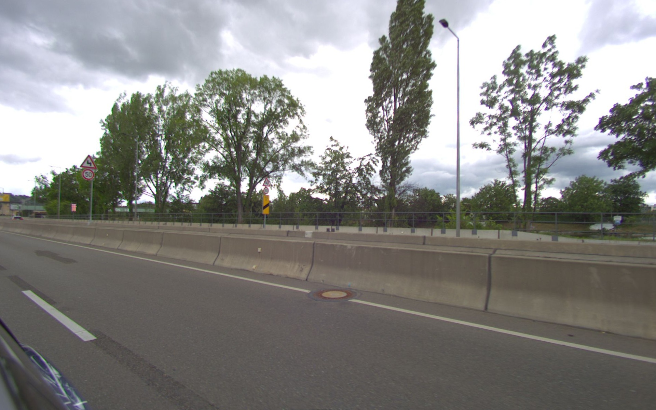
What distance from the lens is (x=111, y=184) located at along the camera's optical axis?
2334 inches

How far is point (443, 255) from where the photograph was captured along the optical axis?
5.46 m

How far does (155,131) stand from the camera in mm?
43117

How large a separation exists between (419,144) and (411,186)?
11.2 ft

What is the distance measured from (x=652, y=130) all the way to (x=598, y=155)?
2503mm

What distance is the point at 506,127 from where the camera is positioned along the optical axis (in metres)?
24.2

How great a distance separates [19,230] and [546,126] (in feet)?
131

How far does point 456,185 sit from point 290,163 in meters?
23.8

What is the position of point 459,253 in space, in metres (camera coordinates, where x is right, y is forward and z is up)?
(2.12, 5.31, -0.75)

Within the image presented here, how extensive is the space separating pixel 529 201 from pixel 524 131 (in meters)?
4.80

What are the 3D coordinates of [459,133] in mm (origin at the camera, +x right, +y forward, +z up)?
(7521, 18778, 3777)

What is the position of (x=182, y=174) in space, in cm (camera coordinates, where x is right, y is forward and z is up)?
(-1913, 4653, 395)

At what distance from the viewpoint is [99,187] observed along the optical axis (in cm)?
6096

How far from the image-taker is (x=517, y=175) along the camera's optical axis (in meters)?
23.6

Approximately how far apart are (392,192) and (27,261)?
2140 cm

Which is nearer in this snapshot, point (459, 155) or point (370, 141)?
point (459, 155)

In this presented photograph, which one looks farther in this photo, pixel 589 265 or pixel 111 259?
pixel 111 259

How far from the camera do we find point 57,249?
1417 cm

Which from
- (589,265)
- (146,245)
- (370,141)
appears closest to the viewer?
(589,265)

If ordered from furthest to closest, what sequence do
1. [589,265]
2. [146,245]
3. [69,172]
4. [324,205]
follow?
[69,172] > [324,205] > [146,245] > [589,265]

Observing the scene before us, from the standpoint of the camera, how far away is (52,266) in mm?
9469

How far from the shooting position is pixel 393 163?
1012 inches

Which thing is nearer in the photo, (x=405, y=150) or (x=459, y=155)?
(x=459, y=155)
